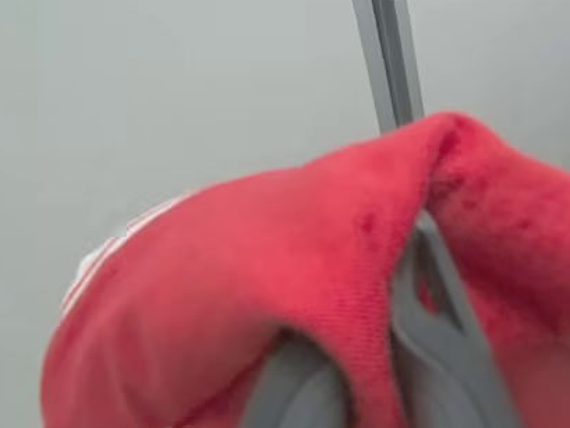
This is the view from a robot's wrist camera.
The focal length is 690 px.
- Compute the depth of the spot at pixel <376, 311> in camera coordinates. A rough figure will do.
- approximately 0.08 metres
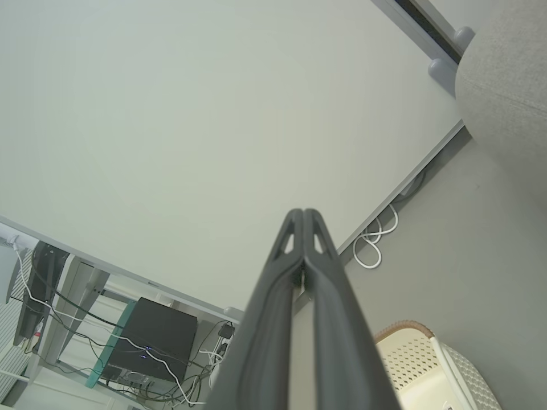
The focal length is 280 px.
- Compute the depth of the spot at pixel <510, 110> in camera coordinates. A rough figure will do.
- approximately 0.24 metres
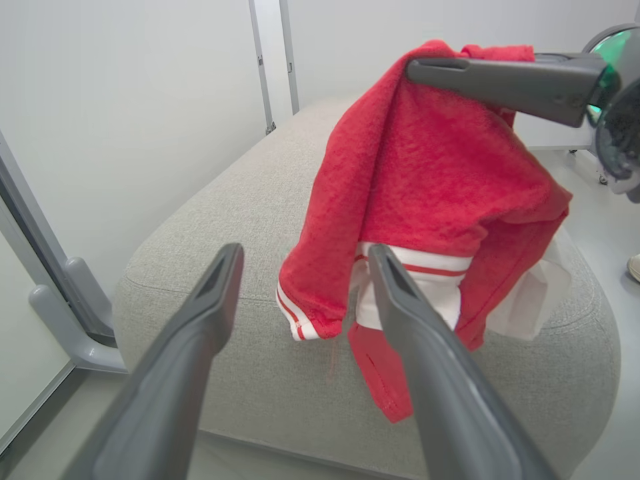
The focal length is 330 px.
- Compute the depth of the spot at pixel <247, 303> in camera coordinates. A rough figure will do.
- approximately 0.33 metres
